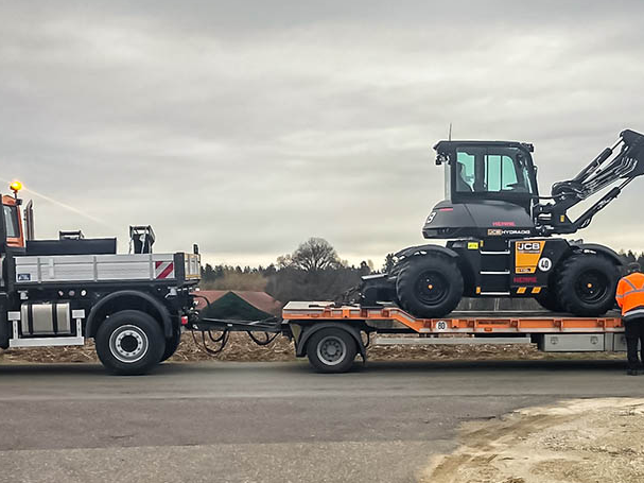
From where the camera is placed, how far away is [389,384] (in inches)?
505

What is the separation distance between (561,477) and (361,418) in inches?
128

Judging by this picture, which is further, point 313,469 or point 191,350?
point 191,350

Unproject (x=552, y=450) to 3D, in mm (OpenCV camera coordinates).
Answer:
(2208, 2009, 7801)

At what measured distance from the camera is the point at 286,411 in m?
10.3

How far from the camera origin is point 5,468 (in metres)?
7.77

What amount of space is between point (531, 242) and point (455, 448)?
25.7 ft

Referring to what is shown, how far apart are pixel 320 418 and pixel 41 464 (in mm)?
3159

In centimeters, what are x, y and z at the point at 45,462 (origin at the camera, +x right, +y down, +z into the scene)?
(-252, 203, 795)

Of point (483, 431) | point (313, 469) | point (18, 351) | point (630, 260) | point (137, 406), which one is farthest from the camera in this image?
point (18, 351)

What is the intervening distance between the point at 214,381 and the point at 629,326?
7.02 metres

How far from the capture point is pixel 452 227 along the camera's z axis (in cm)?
1520

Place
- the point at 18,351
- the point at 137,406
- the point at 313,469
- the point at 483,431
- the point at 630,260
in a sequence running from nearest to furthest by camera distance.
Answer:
the point at 313,469, the point at 483,431, the point at 137,406, the point at 630,260, the point at 18,351

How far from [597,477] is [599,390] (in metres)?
5.53

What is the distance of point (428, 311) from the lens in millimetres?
14919

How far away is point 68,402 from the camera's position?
37.8 feet

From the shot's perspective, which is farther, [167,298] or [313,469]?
[167,298]

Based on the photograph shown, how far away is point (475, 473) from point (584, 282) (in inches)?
345

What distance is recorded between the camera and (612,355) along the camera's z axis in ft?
51.8

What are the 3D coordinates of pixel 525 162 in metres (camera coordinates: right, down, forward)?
(3.85, -1.49, 15.67)

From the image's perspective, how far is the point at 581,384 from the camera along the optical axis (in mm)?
12700

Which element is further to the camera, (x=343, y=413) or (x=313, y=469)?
(x=343, y=413)

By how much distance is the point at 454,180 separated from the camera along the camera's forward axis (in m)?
15.5
